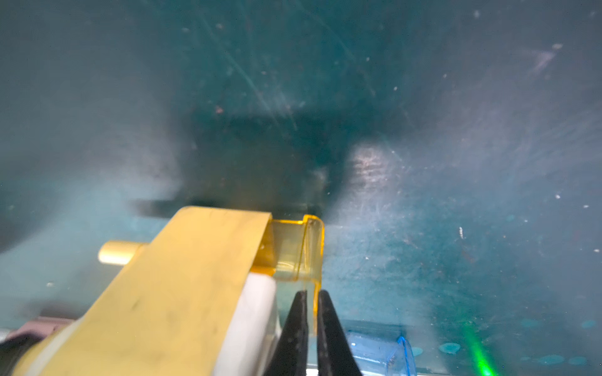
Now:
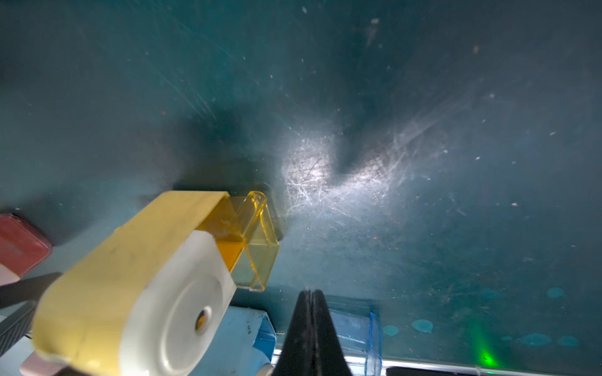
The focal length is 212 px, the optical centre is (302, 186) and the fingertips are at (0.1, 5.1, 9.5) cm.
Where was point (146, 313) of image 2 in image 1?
out of view
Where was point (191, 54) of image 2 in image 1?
[289, 38]
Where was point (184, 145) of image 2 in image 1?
[237, 154]
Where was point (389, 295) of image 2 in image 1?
[428, 322]
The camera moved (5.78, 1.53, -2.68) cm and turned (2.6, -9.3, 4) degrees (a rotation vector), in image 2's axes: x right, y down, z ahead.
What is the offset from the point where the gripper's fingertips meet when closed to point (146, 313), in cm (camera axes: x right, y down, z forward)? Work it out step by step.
Match in image 1: out of view, so can't triangulate
Depth by eye ≈ 7.6 cm
Right of the camera ≈ -5.7 cm
Down from the camera ≈ 4.3 cm
Offset = (right, down, depth) - fingertips = (-5.7, 4.3, 7.6) - (0.1, 5.1, 9.5) = (-5.8, -0.8, -1.9) cm
Would the fingertips close on that exact spot? no
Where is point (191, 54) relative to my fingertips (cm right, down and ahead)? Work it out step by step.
Match in image 1: (289, 38)
Lens distortion: small
Without the rotation = (289, 38) rotated by (-2.6, 9.3, -4) degrees = (314, 52)
Parallax in x = 314 - 191 = 123 px
Pixels from centre = 314 - 302 = 12 px
Depth = (focal length · move right - pixels from centre · move ahead) / parallax = (212 · 5.78 - 12 · (-2.68)) / 123 = (1225.36 - (-32.16)) / 123 = 1257.52 / 123 = 10.2 cm
Right of the camera ≈ -5.4 cm
Down from the camera ≈ -6.0 cm
Offset = (right, down, depth) - fingertips = (-5.4, -6.0, 10.2) - (0.1, 5.1, 9.5) = (-5.5, -11.1, 0.7) cm
Would the fingertips close on that exact spot? no
